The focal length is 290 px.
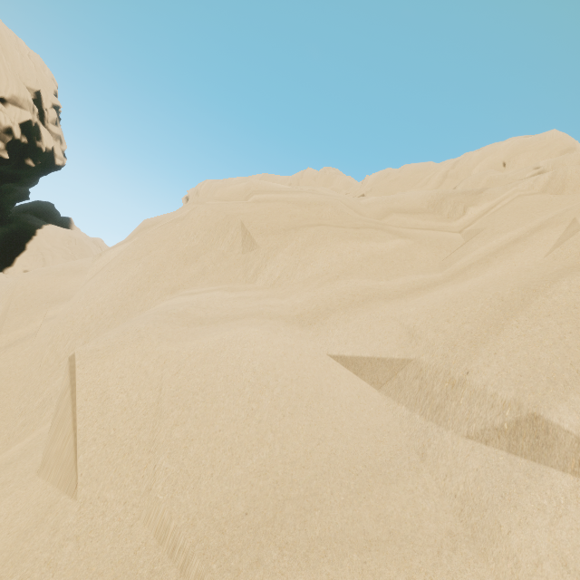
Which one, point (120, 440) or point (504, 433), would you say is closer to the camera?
point (504, 433)

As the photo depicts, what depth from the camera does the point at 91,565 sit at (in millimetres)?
1376

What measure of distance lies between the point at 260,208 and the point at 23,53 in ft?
262

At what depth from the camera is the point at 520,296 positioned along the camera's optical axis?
2.21 meters

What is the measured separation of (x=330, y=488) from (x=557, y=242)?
3.30 metres

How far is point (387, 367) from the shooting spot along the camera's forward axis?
2.29 m

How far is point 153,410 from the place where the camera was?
6.31 feet

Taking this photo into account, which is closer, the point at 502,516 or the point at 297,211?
the point at 502,516

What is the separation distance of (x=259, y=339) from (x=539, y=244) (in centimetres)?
317

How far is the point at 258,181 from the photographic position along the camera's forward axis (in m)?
6.80

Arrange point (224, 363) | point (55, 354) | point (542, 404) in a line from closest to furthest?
point (542, 404)
point (224, 363)
point (55, 354)

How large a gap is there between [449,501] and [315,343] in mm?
1382

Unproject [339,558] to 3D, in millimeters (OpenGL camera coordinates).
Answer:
(225, -1226, -1323)

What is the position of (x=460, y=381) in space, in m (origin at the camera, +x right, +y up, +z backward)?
(1.09, -0.58, -1.86)

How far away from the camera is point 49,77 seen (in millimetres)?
56062

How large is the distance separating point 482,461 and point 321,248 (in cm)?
291

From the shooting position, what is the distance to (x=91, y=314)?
379cm

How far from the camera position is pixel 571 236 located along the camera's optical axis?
2869 millimetres

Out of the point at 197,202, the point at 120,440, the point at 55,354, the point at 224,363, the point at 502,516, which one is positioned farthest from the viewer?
the point at 197,202

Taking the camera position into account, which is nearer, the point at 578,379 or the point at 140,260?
the point at 578,379

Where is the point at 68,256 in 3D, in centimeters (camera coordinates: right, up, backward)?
(-3854, 575, -5044)

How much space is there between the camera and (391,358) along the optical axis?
228cm

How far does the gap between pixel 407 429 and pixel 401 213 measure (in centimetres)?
486
